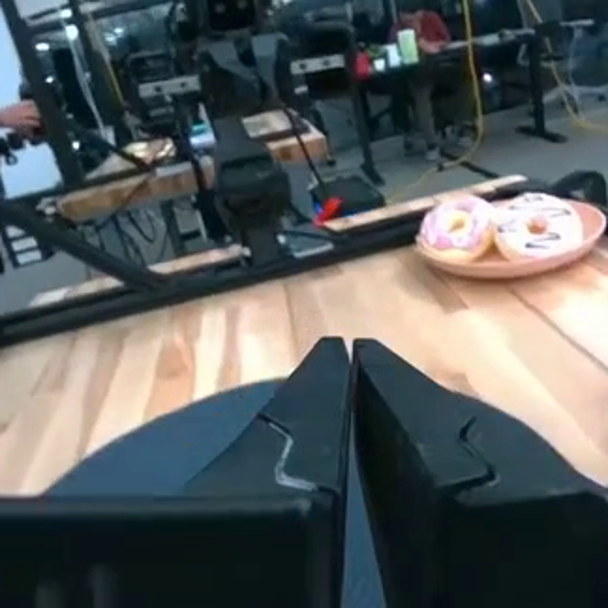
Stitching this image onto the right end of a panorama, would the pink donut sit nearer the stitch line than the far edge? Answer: no
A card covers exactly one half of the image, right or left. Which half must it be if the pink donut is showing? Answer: left
